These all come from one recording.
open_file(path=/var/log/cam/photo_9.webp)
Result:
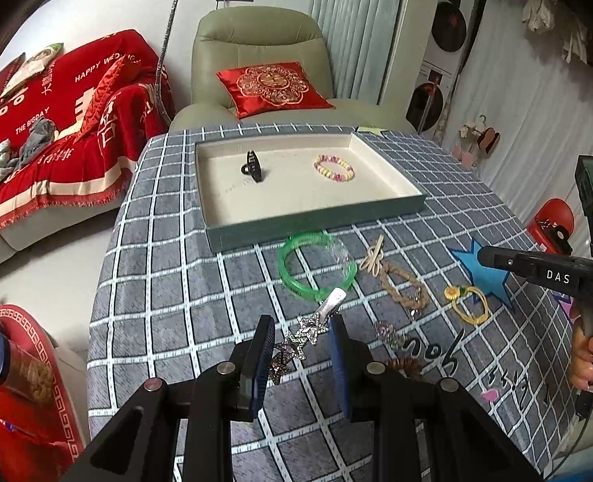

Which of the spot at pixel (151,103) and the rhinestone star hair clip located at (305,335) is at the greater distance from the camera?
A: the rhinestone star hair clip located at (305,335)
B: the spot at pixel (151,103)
B

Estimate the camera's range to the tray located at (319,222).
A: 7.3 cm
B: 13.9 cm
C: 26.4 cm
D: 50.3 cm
C

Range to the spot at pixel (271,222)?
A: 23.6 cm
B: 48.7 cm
A

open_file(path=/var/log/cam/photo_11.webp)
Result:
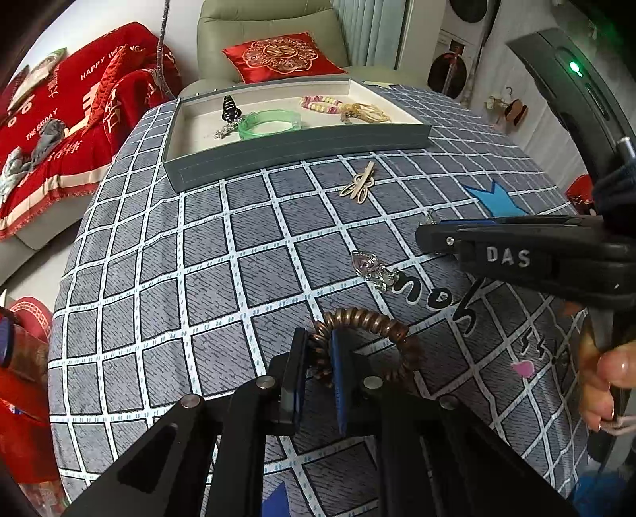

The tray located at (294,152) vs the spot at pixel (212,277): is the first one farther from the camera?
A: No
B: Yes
B

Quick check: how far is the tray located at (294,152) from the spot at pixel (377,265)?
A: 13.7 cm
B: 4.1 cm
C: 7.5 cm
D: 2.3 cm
A

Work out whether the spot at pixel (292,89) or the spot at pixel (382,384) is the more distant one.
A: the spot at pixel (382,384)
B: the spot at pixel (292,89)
B

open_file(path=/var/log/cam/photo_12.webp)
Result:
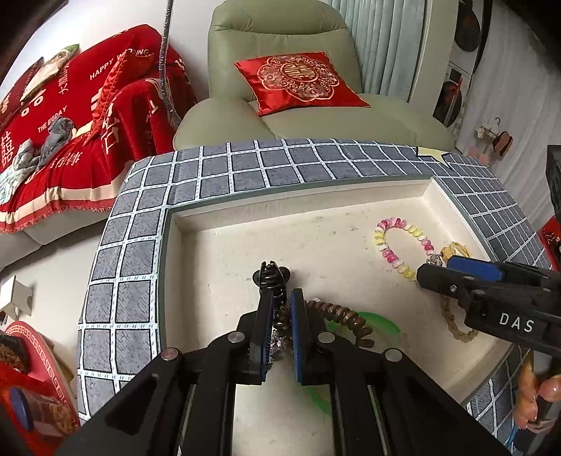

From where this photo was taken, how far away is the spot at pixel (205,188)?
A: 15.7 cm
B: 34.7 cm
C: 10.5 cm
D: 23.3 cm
D

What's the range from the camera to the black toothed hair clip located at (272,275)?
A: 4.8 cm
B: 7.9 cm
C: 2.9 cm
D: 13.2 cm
D

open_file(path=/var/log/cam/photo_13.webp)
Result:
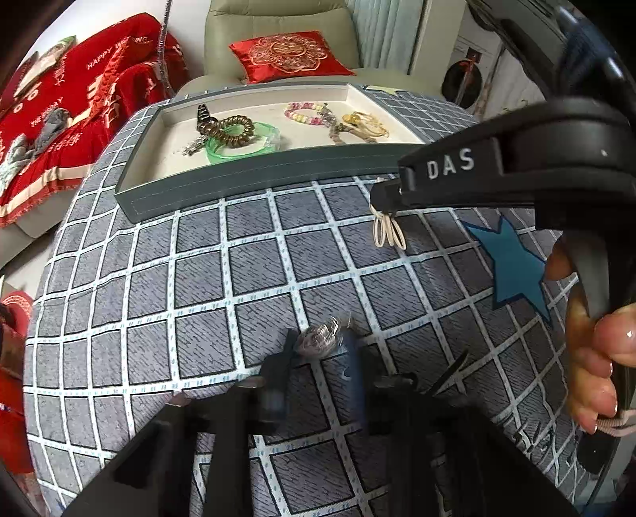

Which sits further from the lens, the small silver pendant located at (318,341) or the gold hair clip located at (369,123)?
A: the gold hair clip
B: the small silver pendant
A

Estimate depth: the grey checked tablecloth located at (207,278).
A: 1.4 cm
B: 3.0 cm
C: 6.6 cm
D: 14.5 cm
D

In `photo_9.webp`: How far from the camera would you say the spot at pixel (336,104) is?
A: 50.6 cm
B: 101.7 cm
B

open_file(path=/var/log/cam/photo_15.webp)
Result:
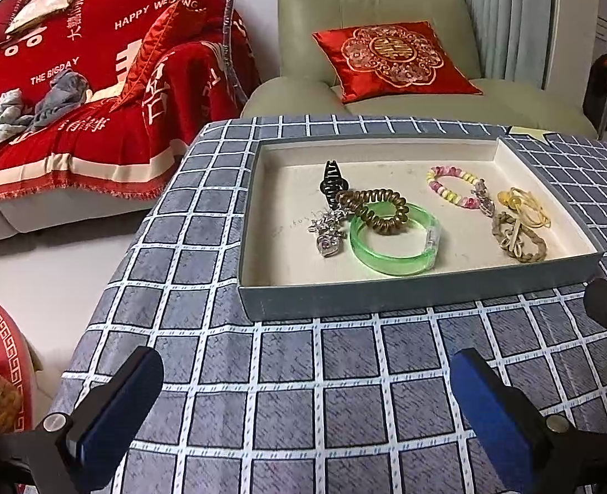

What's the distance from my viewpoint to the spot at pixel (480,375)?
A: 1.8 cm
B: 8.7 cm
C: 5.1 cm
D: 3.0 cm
B

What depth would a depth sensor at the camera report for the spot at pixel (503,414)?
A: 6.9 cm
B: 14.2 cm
A

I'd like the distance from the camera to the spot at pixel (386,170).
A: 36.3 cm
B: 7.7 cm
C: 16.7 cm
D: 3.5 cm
A

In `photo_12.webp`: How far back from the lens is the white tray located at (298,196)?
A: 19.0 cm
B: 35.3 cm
A

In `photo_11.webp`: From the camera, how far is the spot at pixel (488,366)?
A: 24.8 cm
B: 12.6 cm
B

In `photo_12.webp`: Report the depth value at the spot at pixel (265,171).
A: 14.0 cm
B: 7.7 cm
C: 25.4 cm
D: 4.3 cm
C

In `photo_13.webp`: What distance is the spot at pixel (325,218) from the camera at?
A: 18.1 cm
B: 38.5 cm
A

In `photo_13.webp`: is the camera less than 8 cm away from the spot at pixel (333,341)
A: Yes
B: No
B

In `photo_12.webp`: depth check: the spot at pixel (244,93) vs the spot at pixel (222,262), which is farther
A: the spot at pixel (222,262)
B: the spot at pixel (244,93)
B

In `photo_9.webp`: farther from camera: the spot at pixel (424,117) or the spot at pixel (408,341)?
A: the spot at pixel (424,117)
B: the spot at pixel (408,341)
A

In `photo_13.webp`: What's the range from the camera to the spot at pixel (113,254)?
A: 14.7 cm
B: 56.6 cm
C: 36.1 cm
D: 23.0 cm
A

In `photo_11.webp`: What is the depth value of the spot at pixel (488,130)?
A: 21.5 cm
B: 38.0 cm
B

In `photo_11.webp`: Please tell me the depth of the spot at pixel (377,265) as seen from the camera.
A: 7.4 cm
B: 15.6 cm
B

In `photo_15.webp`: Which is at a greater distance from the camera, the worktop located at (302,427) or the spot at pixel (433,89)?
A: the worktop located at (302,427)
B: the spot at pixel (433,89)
B

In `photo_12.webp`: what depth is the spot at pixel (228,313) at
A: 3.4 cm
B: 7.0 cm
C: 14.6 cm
C

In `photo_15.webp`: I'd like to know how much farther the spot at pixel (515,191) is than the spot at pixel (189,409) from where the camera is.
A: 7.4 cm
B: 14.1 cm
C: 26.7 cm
B

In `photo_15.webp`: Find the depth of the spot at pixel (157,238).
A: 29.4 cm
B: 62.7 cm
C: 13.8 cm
A

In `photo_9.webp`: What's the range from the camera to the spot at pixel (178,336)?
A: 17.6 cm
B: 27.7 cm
A

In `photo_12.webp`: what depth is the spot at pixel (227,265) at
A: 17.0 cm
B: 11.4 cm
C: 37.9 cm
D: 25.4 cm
A

